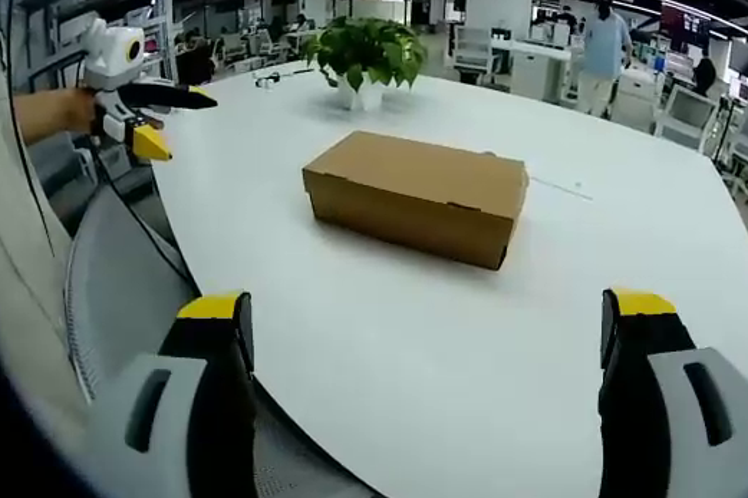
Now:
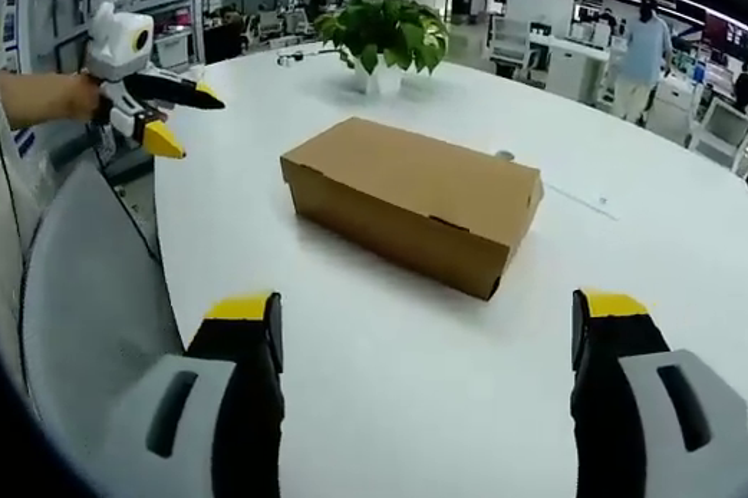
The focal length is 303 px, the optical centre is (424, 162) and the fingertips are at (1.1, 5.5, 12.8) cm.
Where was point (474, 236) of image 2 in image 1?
[484, 214]
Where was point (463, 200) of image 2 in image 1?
[468, 188]
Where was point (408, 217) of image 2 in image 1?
[425, 207]
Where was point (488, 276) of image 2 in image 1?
[496, 247]
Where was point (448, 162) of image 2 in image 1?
[450, 162]
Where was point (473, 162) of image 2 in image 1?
[469, 160]
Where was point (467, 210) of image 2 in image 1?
[473, 195]
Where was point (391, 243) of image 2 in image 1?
[406, 232]
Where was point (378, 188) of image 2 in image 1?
[397, 186]
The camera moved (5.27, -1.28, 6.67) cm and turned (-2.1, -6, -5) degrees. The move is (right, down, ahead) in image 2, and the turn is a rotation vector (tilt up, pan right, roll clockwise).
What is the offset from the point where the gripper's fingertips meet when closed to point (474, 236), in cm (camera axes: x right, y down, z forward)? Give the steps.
Same point in image 1: (484, 214)
Lens distortion: small
Corrected for the turn = (484, 214) rotated by (2.1, 6, 5) degrees = (513, 210)
Shift in x = 513 - 474 = 39 px
Pixels from centre = 513 - 424 = 89 px
Depth = (focal length · move right - pixels from centre · move ahead) / shift = (303 · 5.27 - 89 · 6.67) / 39 = (1596.81 - 593.63) / 39 = 1003.18 / 39 = 25.7 cm
Right of the camera ≈ 4.3 cm
Down from the camera ≈ 6.4 cm
Offset = (right, down, depth) - fingertips = (4.3, 6.4, 25.7) - (1.1, 5.5, 12.8) = (3.2, 0.9, 12.9) cm
Would the fingertips close on that exact spot? no
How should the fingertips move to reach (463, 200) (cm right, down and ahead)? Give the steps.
Same point in image 1: (468, 188)
Lens distortion: small
Corrected for the turn = (468, 188) rotated by (2.1, 6, 5) degrees = (499, 182)
Shift in x = 499 - 463 = 36 px
Pixels from centre = 499 - 424 = 75 px
Depth = (focal length · move right - pixels from centre · move ahead) / shift = (303 · 5.27 - 75 · 6.67) / 36 = (1596.81 - 500.25) / 36 = 1096.56 / 36 = 30.5 cm
Right of the camera = (x - centre x) · depth / focal length = (463 - 424) · 30.5 / 303 = 3.9 cm
Down from the camera = (y - centre y) · depth / focal length = (200 - 162) · 30.5 / 303 = 3.8 cm
Offset = (right, down, depth) - fingertips = (3.9, 3.8, 30.5) - (1.1, 5.5, 12.8) = (2.8, -1.7, 17.7) cm
Would the fingertips close on that exact spot? no
